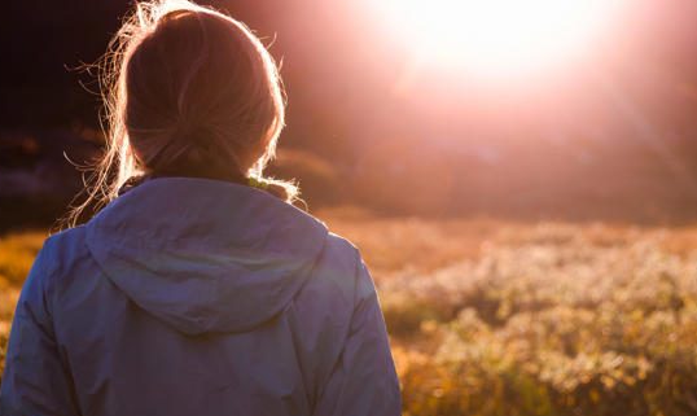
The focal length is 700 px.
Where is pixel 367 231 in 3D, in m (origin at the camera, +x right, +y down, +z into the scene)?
(0.50, 0.62, 18.46)

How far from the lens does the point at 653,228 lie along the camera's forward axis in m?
18.5

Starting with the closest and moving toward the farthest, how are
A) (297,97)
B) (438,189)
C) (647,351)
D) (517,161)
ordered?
(647,351)
(438,189)
(517,161)
(297,97)

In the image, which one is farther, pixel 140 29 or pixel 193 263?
pixel 140 29

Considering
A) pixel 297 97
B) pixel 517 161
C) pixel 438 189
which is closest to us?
pixel 438 189

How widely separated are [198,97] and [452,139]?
33470 millimetres

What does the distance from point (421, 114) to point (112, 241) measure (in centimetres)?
3728

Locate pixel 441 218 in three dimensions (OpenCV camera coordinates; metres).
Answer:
(3.03, 0.34, 22.76)

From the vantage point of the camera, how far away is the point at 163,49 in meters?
1.71

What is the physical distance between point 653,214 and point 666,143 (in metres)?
19.1

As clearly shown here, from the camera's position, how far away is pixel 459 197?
27345 millimetres

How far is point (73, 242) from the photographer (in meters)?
1.70

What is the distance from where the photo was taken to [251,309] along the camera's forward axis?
163 centimetres

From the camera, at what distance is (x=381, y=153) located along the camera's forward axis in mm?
30941

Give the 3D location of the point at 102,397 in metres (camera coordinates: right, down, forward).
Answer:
(-0.59, 0.46, 1.72)

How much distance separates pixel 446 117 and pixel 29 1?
29.7 m

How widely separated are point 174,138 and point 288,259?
1.36 ft

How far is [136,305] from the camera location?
167 centimetres

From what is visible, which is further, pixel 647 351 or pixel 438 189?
pixel 438 189

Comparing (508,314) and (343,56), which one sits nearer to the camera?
(508,314)

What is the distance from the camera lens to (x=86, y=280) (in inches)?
65.9

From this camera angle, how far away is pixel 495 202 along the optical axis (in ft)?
85.4

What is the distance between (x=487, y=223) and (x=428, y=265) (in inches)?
288
